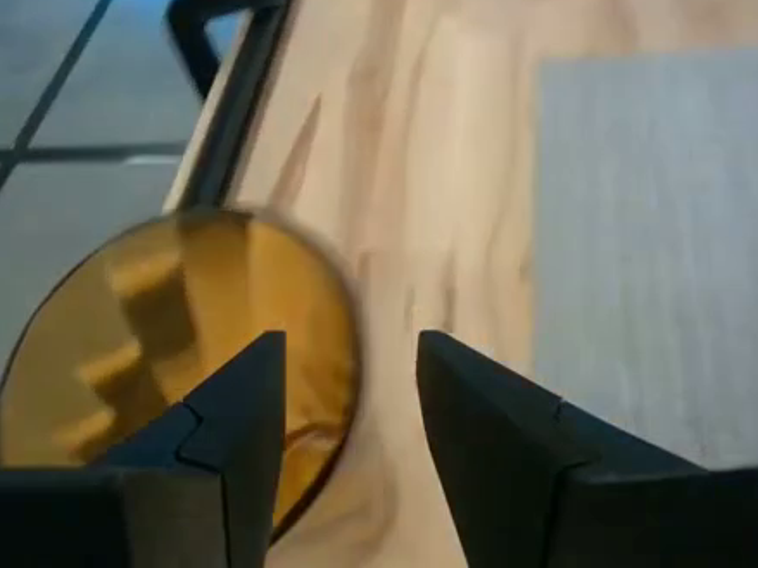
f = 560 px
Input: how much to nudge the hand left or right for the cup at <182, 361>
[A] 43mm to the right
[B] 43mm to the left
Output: [B]
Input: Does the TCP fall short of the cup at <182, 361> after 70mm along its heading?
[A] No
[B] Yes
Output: [A]
